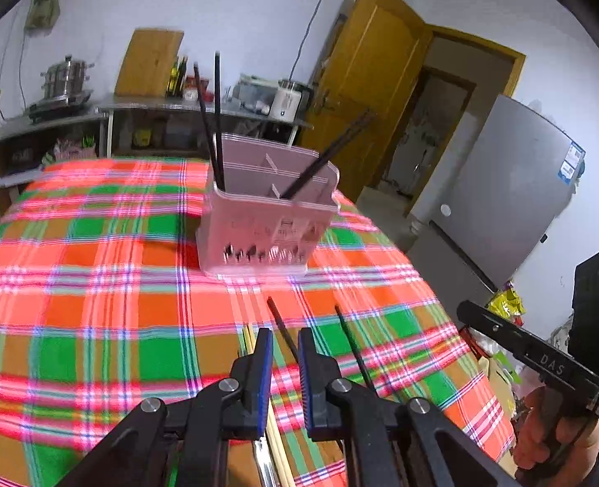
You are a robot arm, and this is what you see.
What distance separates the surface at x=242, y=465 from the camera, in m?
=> 0.138 m
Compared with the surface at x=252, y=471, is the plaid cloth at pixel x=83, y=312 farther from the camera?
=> Yes
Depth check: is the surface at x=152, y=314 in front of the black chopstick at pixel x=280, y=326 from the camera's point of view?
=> Yes
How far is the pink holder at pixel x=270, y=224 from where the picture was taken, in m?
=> 0.273 m
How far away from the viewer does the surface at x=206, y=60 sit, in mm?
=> 1210 mm
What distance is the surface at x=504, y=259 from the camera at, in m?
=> 0.834 m
